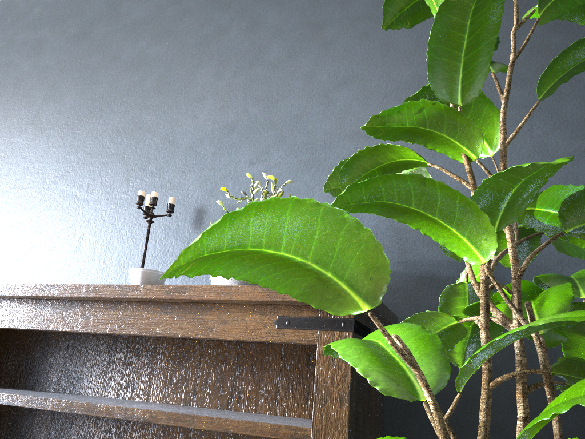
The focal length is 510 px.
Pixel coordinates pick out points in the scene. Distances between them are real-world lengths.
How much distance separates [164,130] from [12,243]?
0.88m

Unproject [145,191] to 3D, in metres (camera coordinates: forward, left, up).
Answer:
(2.12, 0.61, 0.15)

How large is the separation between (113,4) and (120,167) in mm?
961

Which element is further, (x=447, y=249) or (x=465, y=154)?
(x=447, y=249)

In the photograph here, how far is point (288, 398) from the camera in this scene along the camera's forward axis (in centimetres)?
159

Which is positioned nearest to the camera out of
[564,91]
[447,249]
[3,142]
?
[447,249]

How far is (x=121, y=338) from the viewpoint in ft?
6.16

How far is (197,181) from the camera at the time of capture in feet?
6.69

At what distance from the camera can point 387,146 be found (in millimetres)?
1024

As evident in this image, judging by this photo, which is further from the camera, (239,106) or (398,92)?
(239,106)

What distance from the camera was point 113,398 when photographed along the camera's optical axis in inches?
70.1

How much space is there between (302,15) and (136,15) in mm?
907

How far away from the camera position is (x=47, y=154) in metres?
2.40

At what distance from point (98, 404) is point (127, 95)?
1.45 meters

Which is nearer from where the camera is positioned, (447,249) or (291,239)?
(291,239)

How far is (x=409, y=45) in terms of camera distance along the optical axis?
1.89m

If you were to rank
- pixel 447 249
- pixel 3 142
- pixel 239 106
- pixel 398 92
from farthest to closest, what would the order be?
pixel 3 142
pixel 239 106
pixel 398 92
pixel 447 249

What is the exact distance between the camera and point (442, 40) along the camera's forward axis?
0.90m

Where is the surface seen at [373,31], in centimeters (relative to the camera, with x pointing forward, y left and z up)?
(197, -32, 76)

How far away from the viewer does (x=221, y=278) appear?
1452 millimetres

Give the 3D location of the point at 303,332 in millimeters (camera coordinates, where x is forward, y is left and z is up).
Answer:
(1243, -27, -258)

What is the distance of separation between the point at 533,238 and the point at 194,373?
3.77 feet

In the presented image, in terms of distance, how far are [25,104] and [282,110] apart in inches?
56.9
